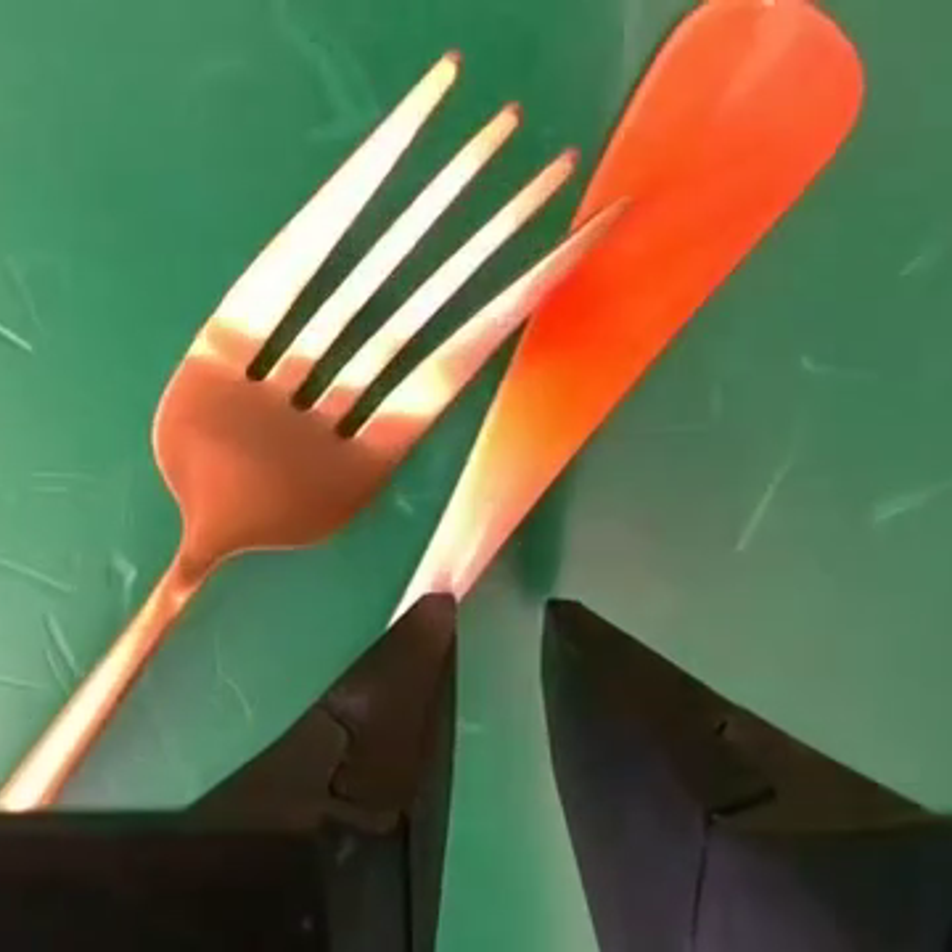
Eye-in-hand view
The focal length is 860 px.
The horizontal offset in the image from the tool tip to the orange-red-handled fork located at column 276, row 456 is 3 cm to the left.
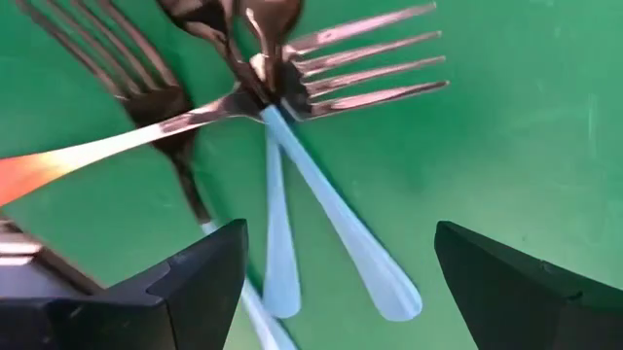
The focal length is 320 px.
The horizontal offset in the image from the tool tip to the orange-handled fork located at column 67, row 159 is 12 cm to the left.
